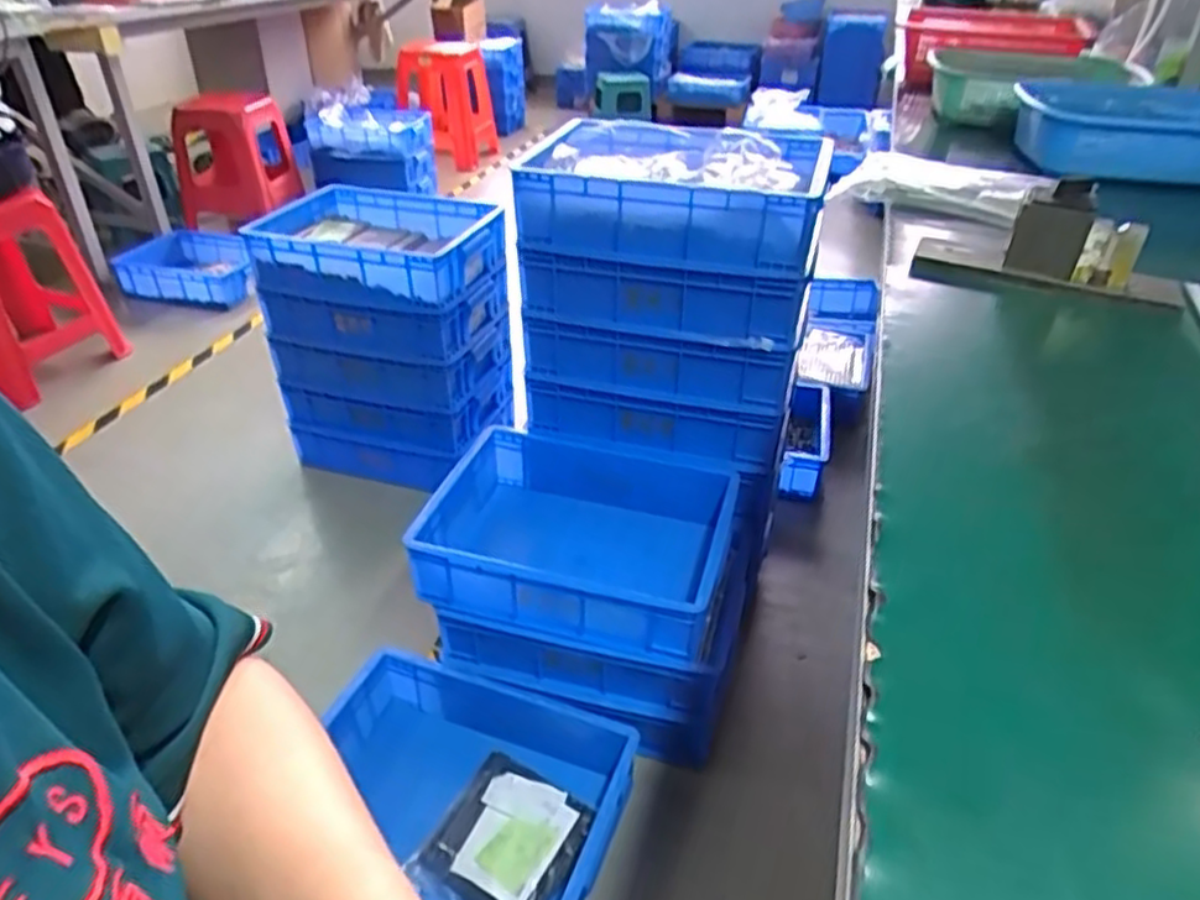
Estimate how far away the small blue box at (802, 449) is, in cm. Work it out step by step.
Endpoints: (817, 384), (799, 500)
Physical size ≈ 25.6 cm
Size in the image = √((817 − 799)² + (500 − 384)²) = 117 px
Focal length ≈ 800 px
Distance = focal length × physical size / size in the image = 800 × 25.6 / 117 = 175.0 cm
